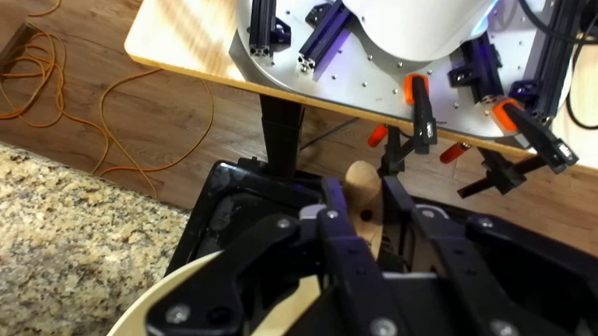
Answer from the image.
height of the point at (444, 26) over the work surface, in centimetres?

5.8 centimetres

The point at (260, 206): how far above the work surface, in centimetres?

3.6 centimetres

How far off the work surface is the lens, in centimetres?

41.2 centimetres

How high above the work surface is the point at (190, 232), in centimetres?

4.8 centimetres

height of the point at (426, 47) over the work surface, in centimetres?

2.6 centimetres

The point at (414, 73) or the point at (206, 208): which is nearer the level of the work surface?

the point at (414, 73)

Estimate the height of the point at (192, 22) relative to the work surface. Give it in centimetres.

0.0 centimetres

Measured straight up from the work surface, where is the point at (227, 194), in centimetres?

3.7 centimetres

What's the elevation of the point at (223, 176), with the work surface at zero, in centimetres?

4.1 centimetres

